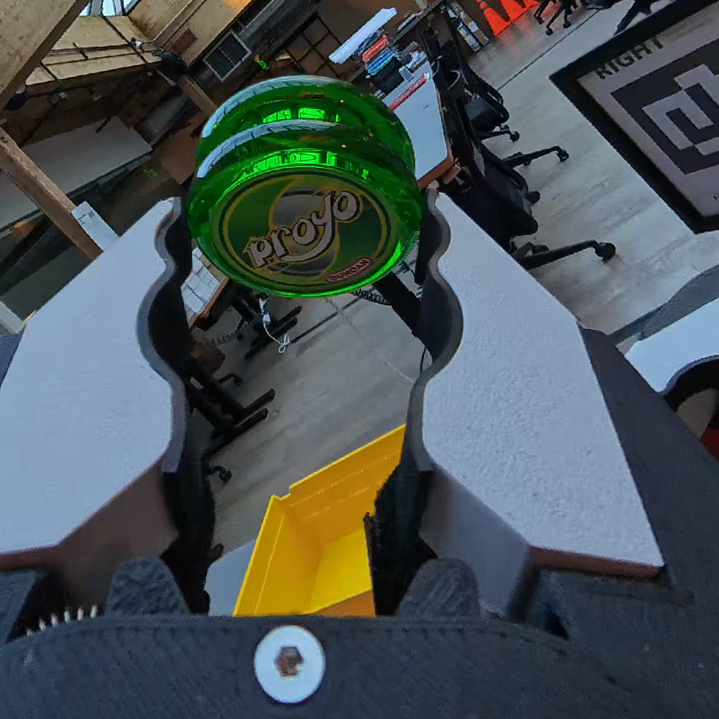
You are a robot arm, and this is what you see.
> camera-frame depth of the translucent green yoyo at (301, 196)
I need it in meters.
0.125 meters
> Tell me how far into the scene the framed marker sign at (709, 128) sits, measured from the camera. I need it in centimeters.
70.2 centimeters
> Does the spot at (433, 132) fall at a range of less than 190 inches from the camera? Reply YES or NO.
YES
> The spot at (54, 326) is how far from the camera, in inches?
3.5 inches
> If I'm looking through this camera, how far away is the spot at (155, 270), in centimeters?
10.2 centimeters
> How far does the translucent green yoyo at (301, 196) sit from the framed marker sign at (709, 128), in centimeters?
75.9 centimeters
